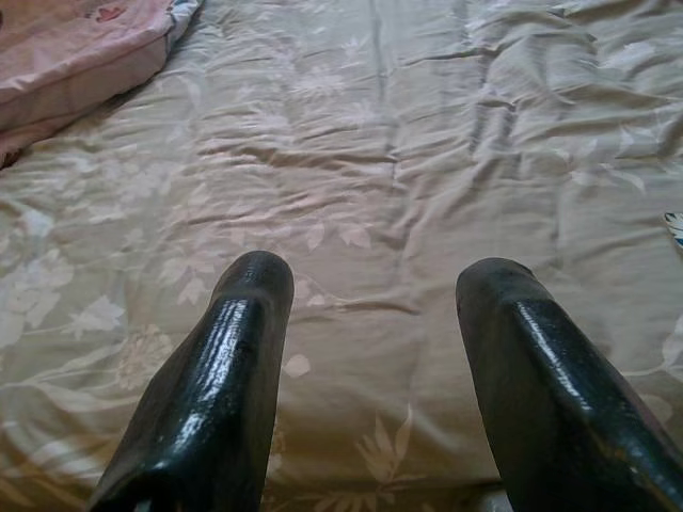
The camera is separated from the surface at (52,353) by 42 cm.
Seen from the camera, the surface at (412,278) lies at a depth of 41 cm.
The real-world distance between the surface at (489,434) and the surface at (439,121) is approximately 51 cm.
The camera's distance to the surface at (503,93) comes out to 55 cm.
